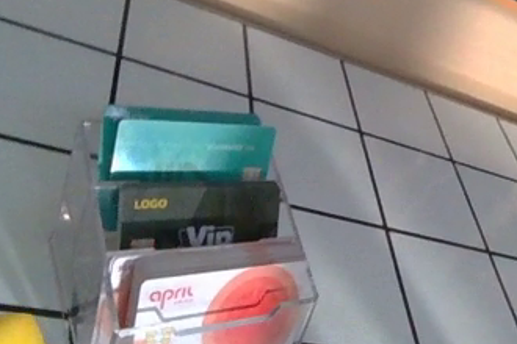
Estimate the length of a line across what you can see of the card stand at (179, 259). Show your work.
Actual span ≈ 11.5 cm
Opposite edges: (56, 280), (298, 239)
Span in pixels = √((298 - 56)² + (280 - 239)²) = 245 px
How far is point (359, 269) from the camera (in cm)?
40.2
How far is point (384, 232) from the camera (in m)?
0.44
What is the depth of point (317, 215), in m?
0.42
